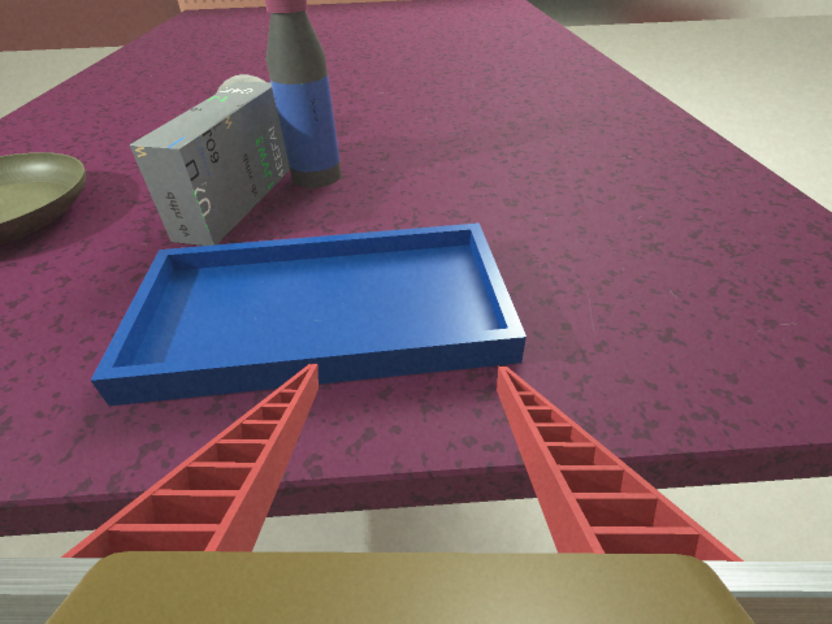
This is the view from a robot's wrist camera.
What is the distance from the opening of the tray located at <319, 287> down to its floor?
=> 1.3 cm
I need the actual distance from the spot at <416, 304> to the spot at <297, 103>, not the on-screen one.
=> 20.6 cm
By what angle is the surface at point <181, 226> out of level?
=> 90 degrees
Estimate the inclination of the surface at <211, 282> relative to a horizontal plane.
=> 0 degrees
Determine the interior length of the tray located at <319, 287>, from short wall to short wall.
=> 20.2 cm
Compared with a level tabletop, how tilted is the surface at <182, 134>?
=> 0 degrees
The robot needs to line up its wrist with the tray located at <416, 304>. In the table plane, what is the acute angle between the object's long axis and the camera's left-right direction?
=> 6 degrees
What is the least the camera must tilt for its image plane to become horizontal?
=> 49 degrees
